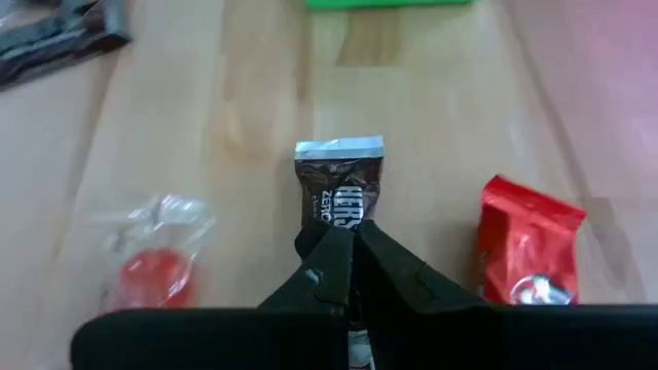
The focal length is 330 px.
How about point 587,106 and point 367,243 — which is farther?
point 587,106

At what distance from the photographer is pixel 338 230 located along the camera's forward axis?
3.79 inches

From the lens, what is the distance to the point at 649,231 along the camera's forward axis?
0.115 metres

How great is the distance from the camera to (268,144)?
126 millimetres

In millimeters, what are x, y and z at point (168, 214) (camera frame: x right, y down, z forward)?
(-55, 11, 114)

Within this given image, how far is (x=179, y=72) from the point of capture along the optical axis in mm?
139

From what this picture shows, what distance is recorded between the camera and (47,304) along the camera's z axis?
0.102m

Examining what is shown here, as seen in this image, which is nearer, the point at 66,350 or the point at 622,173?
the point at 66,350

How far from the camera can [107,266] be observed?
10.7cm

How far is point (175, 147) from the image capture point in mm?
125

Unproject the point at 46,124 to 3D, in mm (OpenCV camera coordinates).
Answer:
(-108, -22, 128)

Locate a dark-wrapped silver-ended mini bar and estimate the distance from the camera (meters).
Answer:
(338,190), 0.107 meters

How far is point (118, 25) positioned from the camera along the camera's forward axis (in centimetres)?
14.3

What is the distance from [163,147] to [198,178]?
0.064ft

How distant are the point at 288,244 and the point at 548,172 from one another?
100 mm

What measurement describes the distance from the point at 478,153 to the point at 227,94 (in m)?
0.101

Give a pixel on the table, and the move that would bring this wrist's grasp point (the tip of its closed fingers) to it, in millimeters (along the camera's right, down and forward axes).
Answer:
(432, 123), offset (31, -42, 22)

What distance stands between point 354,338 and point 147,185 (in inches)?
3.43

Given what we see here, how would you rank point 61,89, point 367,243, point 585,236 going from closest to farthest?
point 367,243 → point 585,236 → point 61,89
